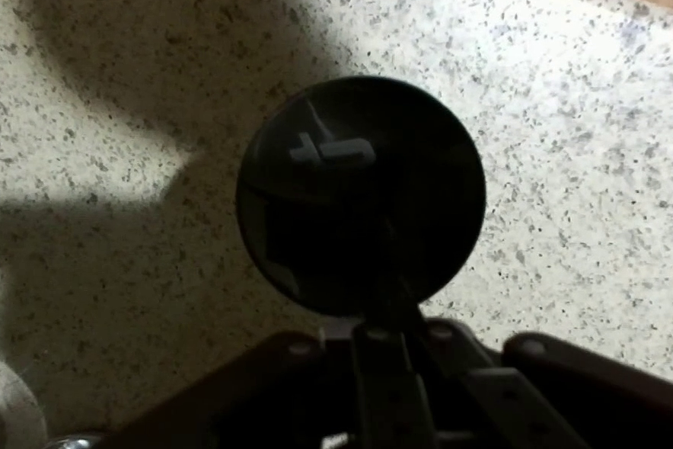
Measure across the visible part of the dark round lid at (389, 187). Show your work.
Real span ≈ 7.5 cm
Edge pixels: (238, 219), (482, 169)
Span in pixels = √((482 - 238)² + (219 - 169)²) = 249 px
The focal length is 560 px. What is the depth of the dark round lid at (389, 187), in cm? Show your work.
Depth = focal length × real span / span in pixels = 560 × 7.5 / 249 = 16.9 cm
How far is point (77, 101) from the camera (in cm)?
39.2
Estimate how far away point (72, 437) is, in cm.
45.2
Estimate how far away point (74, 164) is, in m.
0.405
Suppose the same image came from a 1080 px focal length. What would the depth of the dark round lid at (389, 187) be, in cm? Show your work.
Depth = focal length × real span / span in pixels = 1080 × 7.5 / 249 = 32.5 cm
